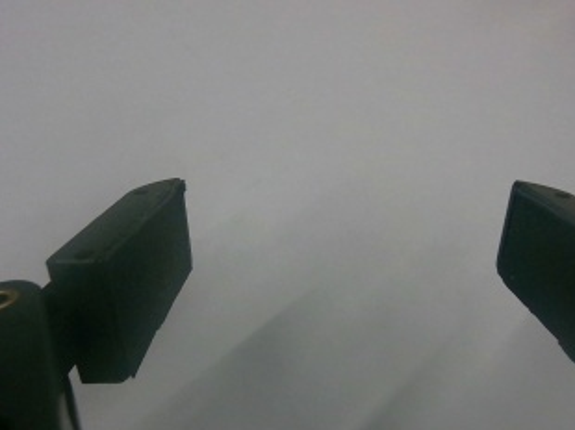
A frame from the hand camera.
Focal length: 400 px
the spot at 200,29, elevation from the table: 0.000 m
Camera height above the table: 0.115 m
